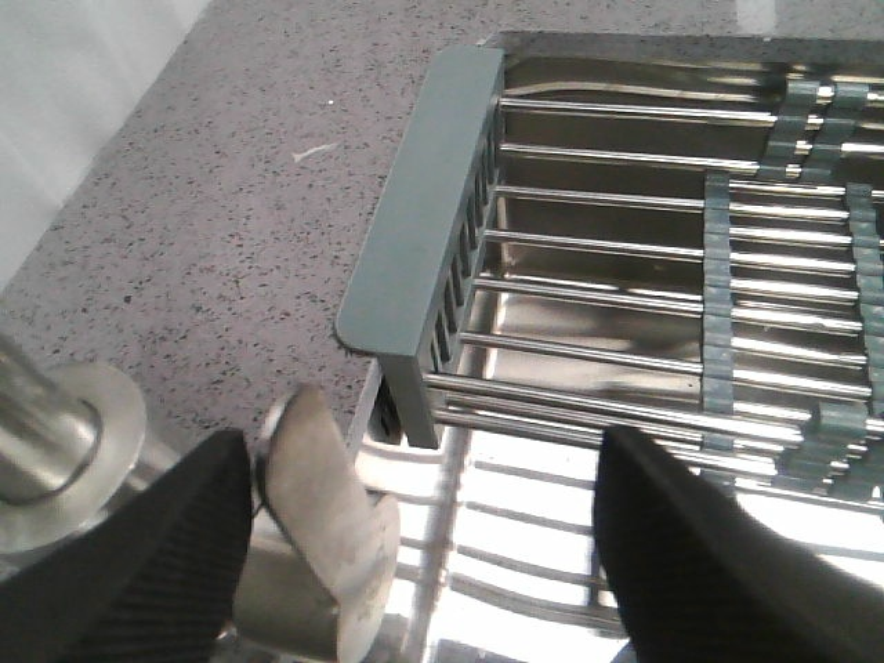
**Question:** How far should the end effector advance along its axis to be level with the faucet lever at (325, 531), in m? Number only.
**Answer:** 0.006

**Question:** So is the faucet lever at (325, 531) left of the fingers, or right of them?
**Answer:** left

